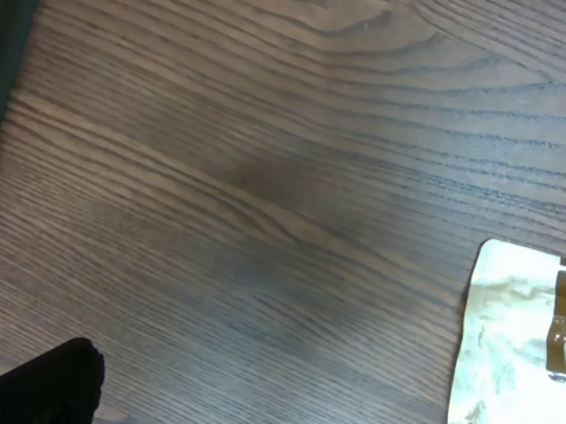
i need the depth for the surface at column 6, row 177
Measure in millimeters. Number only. 289
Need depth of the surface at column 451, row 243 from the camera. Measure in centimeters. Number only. 24.2
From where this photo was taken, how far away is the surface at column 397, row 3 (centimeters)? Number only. 23.5
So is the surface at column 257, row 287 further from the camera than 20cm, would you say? yep
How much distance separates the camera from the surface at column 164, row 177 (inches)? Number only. 10.6
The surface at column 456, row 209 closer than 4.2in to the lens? nope
